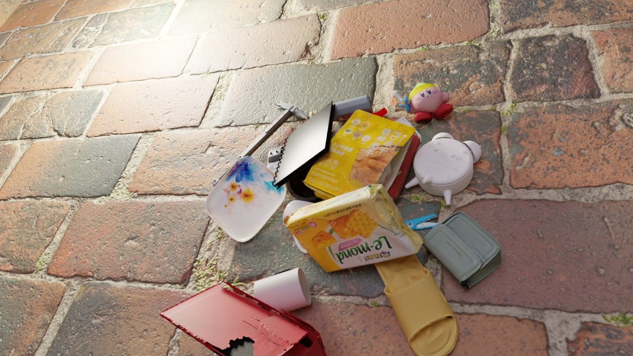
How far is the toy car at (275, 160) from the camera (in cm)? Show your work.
Edge pixels: (277, 146), (272, 172)
Actual size: about 6.8 cm
Size in pixels = sqrt((277 - 272)^2 + (172 - 146)^2) = 26 px
Focal length: about 450 px
Depth = focal length * actual size / size in pixels = 450 * 6.8 / 26 = 117.7 cm
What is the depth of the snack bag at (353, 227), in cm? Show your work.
Edge pixels: (285, 222), (422, 242)
Actual size: about 27.1 cm
Size in pixels = sqrt((422 - 285)^2 + (242 - 222)^2) = 138 px
Depth = focal length * actual size / size in pixels = 450 * 27.1 / 138 = 88.4 cm
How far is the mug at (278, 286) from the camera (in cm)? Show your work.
Edge pixels: (254, 296), (307, 280)
Actual size: about 11.6 cm
Size in pixels = sqrt((307 - 254)^2 + (296 - 280)^2) = 55 px
Depth = focal length * actual size / size in pixels = 450 * 11.6 / 55 = 94.9 cm
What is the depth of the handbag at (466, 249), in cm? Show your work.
Edge pixels: (439, 223), (488, 275)
Actual size: about 13.8 cm
Size in pixels = sqrt((488 - 439)^2 + (275 - 223)^2) = 71 px
Depth = focal length * actual size / size in pixels = 450 * 13.8 / 71 = 87.5 cm
